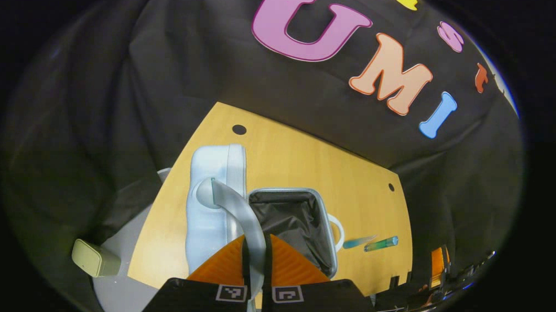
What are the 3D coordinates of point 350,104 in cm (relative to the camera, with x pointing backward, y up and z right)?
(-54.4, 20.2, 25.0)

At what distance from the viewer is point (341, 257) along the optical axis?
427mm

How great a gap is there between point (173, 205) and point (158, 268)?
0.182m

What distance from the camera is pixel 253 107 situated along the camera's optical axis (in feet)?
2.159

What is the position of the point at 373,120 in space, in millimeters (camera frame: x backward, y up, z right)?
(-576, 152, 355)

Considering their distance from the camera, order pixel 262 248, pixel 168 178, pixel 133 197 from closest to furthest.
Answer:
1. pixel 262 248
2. pixel 168 178
3. pixel 133 197

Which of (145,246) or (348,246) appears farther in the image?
(348,246)

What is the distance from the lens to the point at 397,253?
50.4 centimetres

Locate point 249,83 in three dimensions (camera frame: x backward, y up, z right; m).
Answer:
(-0.556, 0.286, -0.091)

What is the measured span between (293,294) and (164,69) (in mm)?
766

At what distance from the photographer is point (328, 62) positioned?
1.420ft

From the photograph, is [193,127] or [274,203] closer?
[274,203]

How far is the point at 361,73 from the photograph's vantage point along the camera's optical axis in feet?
1.426

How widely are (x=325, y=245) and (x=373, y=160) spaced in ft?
1.872

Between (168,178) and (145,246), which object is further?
(168,178)

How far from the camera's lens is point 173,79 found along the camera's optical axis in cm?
54.9

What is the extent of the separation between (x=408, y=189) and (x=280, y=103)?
0.730 metres

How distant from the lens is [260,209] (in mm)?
435

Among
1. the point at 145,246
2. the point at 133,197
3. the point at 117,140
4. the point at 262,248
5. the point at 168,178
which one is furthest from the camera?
the point at 133,197

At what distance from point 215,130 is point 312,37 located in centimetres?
45.7

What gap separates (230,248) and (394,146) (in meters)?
0.770

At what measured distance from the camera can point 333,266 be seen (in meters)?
0.322

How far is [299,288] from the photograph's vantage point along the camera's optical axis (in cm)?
6.2
